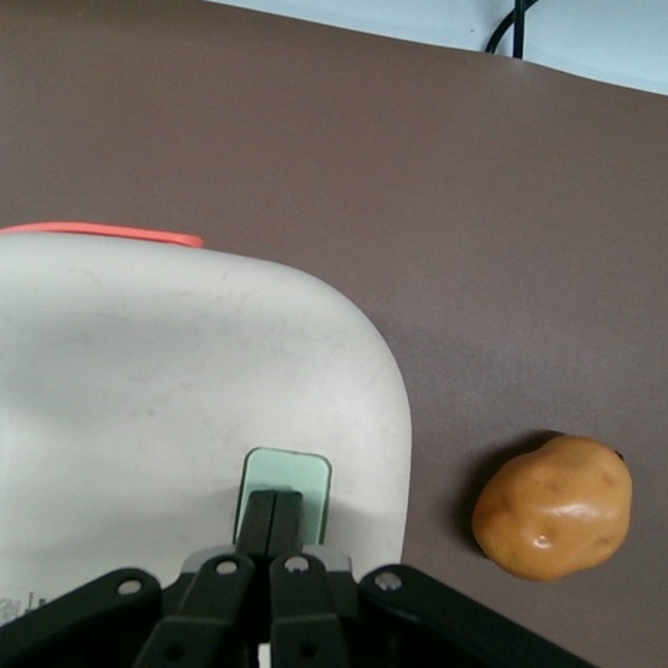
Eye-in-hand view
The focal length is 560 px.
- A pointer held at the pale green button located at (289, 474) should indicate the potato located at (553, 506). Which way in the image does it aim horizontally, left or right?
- right
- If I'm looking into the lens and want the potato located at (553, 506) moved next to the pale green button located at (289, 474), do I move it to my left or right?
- right
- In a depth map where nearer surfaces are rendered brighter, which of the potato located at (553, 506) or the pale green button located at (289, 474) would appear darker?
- the potato
